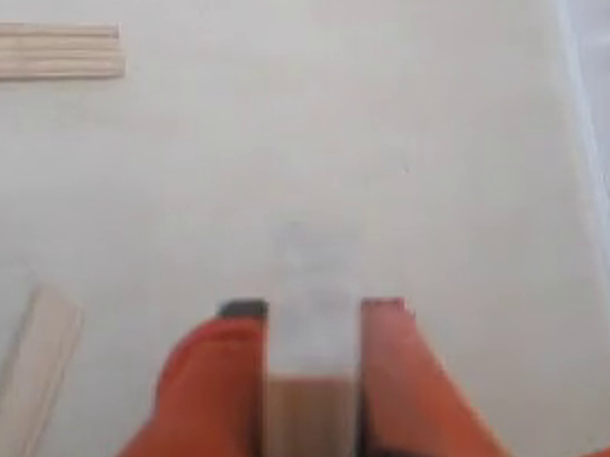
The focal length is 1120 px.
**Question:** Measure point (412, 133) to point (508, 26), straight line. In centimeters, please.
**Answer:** 20.6 centimeters

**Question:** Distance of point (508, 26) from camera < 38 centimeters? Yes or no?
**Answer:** no

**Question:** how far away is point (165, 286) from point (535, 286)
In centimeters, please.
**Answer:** 37.3 centimeters

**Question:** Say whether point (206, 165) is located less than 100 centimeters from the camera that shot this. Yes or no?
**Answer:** yes

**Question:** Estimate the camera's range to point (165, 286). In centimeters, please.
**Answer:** 39.7 centimeters

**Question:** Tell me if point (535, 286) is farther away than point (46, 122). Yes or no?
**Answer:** yes

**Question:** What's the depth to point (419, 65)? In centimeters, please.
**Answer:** 62.6 centimeters

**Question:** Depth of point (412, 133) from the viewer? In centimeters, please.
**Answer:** 60.2 centimeters

